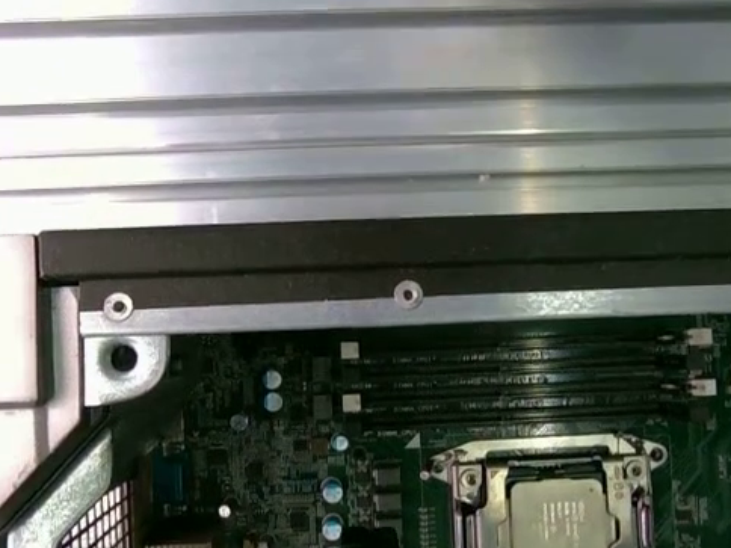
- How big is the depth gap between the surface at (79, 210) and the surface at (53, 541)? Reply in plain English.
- Relative to the camera, the surface at (79, 210) is deeper than the surface at (53, 541) by 6.4 inches.
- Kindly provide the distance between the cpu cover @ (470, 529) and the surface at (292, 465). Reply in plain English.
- The direct distance between the cpu cover @ (470, 529) and the surface at (292, 465) works out to 3.0 inches.
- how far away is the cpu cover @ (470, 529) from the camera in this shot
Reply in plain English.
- Along the camera's viewing axis, the cpu cover @ (470, 529) is 9.4 inches out.
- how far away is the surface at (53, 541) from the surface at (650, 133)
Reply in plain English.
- The 3D distance between the surface at (650, 133) and the surface at (53, 541) comes to 11.7 inches.
